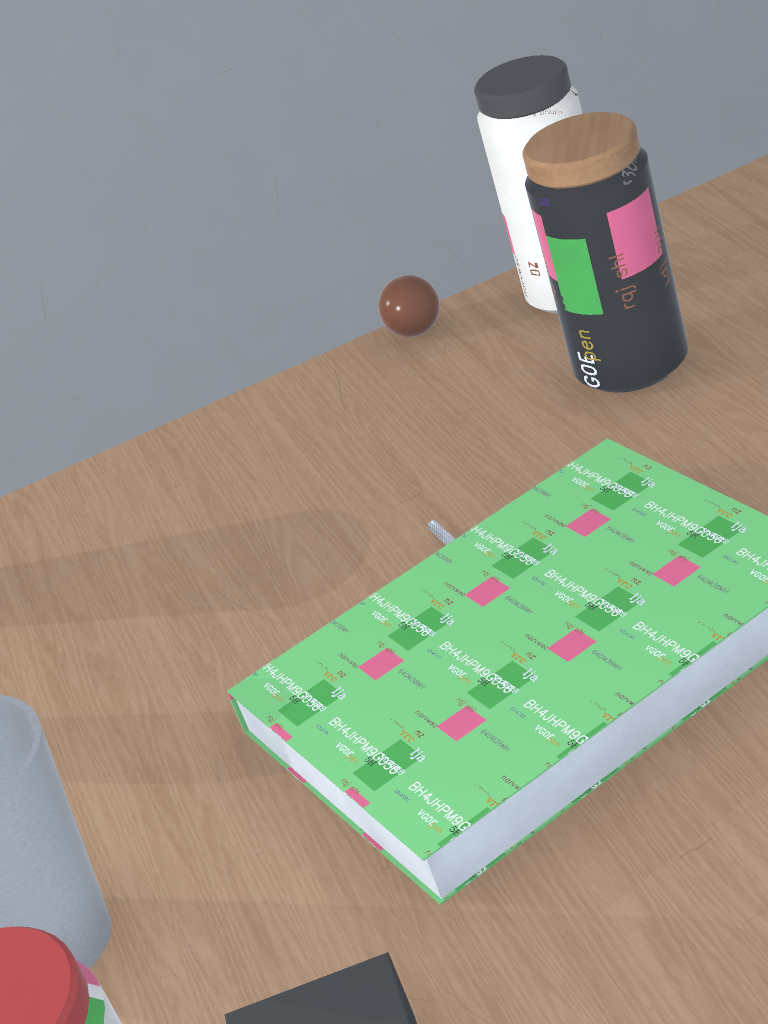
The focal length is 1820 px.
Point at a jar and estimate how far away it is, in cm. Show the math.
Pixel: (605, 251)
Edges: (572, 116), (640, 388)
Apparent span = √((640 - 572)² + (388 - 116)²) = 280 px
Real span ≈ 15.8 cm
Depth = focal length × real span / apparent span = 1820 × 15.8 / 280 = 102.7 cm
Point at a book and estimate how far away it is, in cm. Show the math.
Pixel: (520, 663)
Edges: (325, 803), (731, 499)
Apparent span = √((731 - 325)² + (803 - 499)²) = 507 px
Real span ≈ 24.8 cm
Depth = focal length × real span / apparent span = 1820 × 24.8 / 507 = 89.0 cm
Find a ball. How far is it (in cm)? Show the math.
Pixel: (409, 305)
Edges: (378, 306), (439, 306)
Apparent span = 439 - 378 = 61 px
Real span ≈ 3.9 cm
Depth = focal length × real span / apparent span = 1820 × 3.9 / 61 = 116.4 cm
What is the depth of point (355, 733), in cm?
83.1
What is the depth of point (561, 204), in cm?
98.1
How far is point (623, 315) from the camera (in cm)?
101.5
